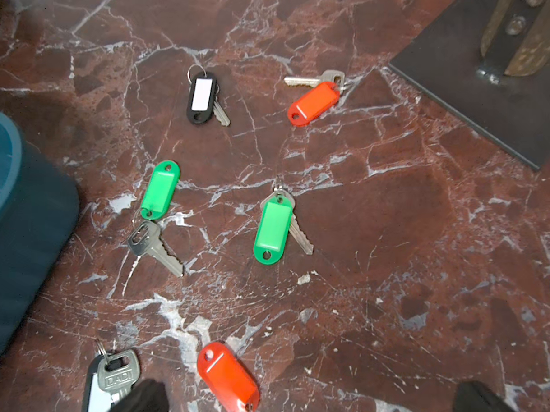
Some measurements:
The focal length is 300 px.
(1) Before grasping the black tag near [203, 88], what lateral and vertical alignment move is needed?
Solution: Left by 3.8 inches, up by 2.5 inches
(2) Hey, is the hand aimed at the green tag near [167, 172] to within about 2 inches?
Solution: No
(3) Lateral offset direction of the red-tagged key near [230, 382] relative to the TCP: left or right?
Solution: Left
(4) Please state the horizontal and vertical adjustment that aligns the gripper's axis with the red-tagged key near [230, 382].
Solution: Left by 2.0 inches, down by 3.3 inches
